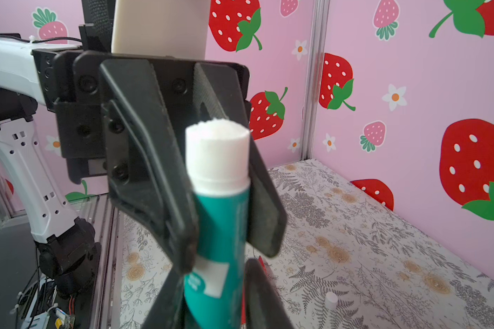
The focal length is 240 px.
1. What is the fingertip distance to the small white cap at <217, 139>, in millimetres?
About 60 millimetres.
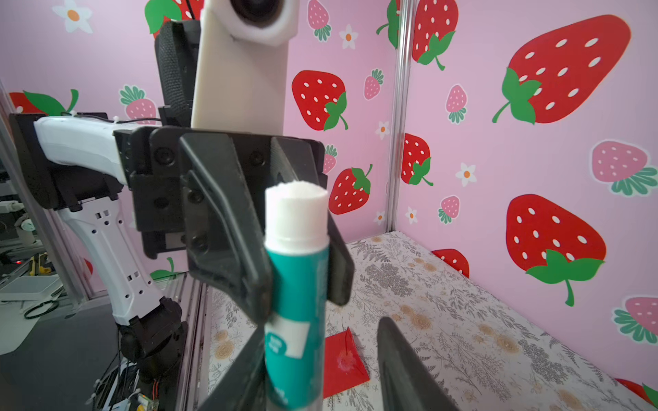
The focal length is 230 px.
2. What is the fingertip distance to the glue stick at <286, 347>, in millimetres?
About 29 millimetres.
